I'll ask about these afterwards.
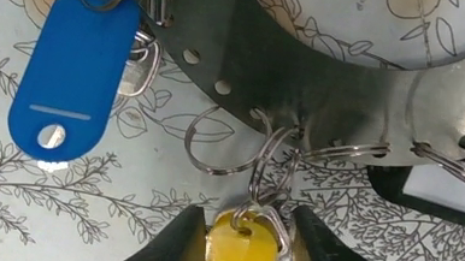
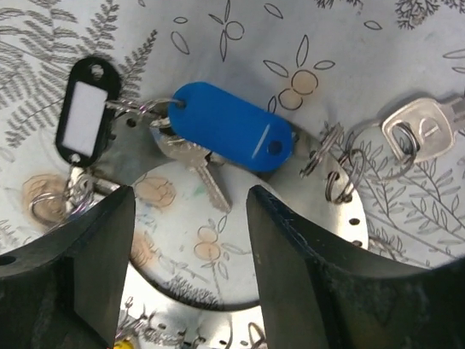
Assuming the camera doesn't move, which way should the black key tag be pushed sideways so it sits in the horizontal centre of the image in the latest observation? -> right
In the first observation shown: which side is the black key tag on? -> right
